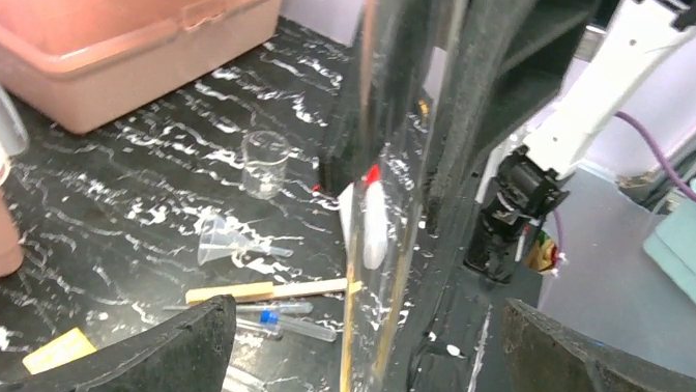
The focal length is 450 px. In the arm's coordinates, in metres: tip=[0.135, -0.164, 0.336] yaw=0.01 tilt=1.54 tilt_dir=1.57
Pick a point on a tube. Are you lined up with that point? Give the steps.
Tube: at (408, 33)
Spot straight below the gripper: (364, 304)
Gap right in the image ≈ -0.015 m (measured in the arm's xy plane; from this camera angle, the point appears right of the landing spot)
Gap up in the image ≈ 0.013 m
Image right, in the arm's axes = (cos(yaw), sin(yaw)) = (cos(0.01), sin(0.01)) = (1.000, 0.010)
Image up, in the arm's axes = (-sin(yaw), cos(yaw)) = (-0.010, 1.000)
Move = gap right * image right + gap up * image up = -0.015 * (1.000, 0.010) + 0.013 * (-0.010, 1.000) = (-0.015, 0.013) m
New position = tip + move = (0.135, -0.164) + (-0.015, 0.013) = (0.120, -0.151) m
Length of the move = sqrt((-0.015)^2 + 0.013^2) = 0.01985 m
Lined up (within 0.02 m)? 0.01985 < 0.02, so yes
